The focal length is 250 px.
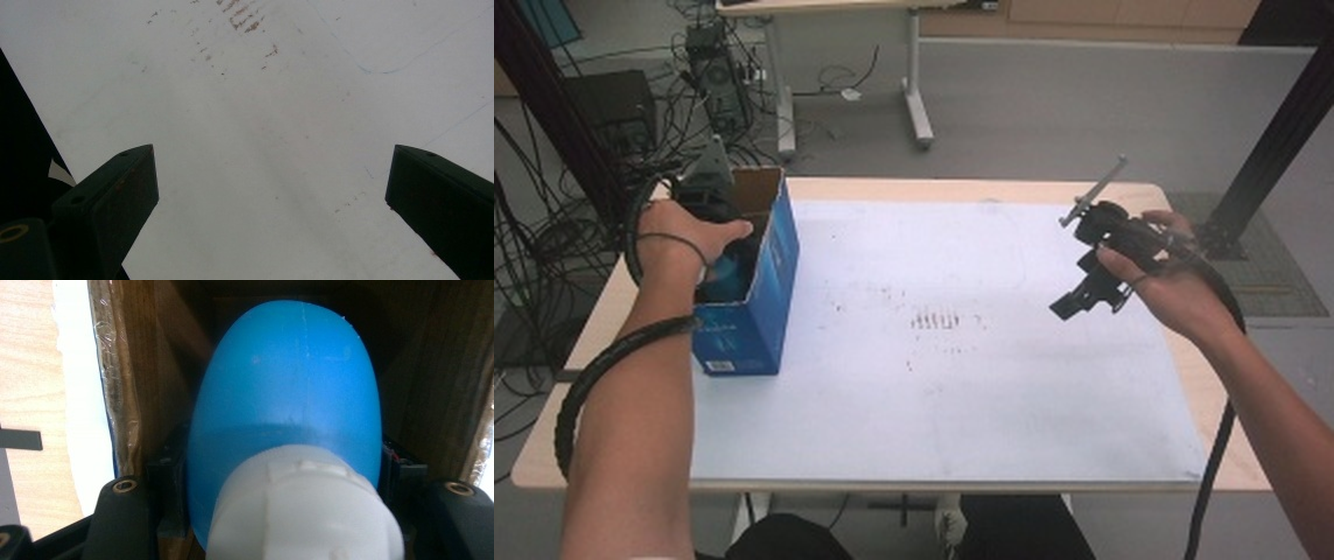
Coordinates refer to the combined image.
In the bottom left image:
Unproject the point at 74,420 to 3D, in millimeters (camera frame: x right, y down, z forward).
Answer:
(-169, 0, 245)

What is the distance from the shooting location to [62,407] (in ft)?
0.82

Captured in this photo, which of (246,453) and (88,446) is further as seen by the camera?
(88,446)

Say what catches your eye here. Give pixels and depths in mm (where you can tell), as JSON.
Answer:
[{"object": "white cap", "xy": [306, 507]}, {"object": "blue plastic bottle", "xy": [284, 390], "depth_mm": 71}]

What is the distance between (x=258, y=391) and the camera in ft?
0.23

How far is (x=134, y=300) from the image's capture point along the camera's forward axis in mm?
68

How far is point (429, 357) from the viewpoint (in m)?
0.09

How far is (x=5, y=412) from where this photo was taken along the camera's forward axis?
0.840 ft

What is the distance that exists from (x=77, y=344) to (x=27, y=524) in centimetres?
22.4

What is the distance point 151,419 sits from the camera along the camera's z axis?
83 millimetres

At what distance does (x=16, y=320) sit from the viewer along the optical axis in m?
0.23

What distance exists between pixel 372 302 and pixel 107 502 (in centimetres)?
14.5

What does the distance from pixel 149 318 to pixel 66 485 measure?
0.28 m

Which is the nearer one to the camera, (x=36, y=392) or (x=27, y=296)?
(x=27, y=296)

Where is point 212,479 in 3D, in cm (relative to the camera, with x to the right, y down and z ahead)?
(-1.0, 1.8, 7.6)

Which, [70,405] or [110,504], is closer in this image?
[110,504]

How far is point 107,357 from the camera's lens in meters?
0.06
